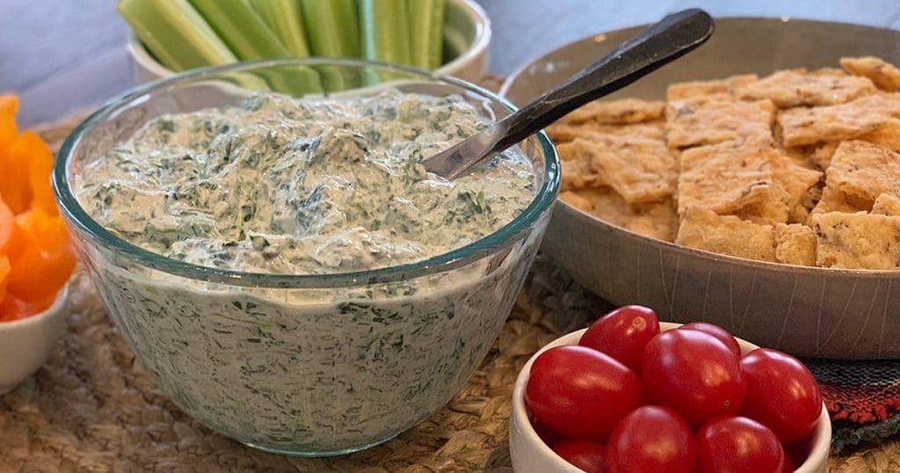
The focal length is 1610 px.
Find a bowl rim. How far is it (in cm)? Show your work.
Position in the image: (296, 281)
Endpoints: (51, 180), (552, 202)
Size in pixels = sqrt((552 - 51)^2 + (202 - 180)^2) = 501 px
Actual size: about 16.6 cm
Depth = focal length * actual size / size in pixels = 1610 * 16.6 / 501 = 53.3 cm
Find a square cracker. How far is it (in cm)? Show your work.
Position in the image: (807, 88)
Endpoints: (735, 92), (874, 88)
Size in pixels = sqrt((874 - 735)^2 + (92 - 88)^2) = 139 px
Actual size: about 6.4 cm
Depth = focal length * actual size / size in pixels = 1610 * 6.4 / 139 = 74.1 cm
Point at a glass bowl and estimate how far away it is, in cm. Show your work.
Position in the image: (305, 322)
Endpoints: (71, 231), (496, 332)
Size in pixels = sqrt((496 - 71)^2 + (332 - 231)^2) = 437 px
Actual size: about 14.7 cm
Depth = focal length * actual size / size in pixels = 1610 * 14.7 / 437 = 54.2 cm
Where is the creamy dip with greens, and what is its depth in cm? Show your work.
Position in the image: (308, 228)
Endpoints: (85, 257), (528, 264)
Size in pixels = sqrt((528 - 85)^2 + (264 - 257)^2) = 443 px
Actual size: about 15.2 cm
Depth = focal length * actual size / size in pixels = 1610 * 15.2 / 443 = 55.2 cm
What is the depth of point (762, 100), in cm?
73.3
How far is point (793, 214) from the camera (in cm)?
65.1
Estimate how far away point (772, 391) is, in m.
0.524
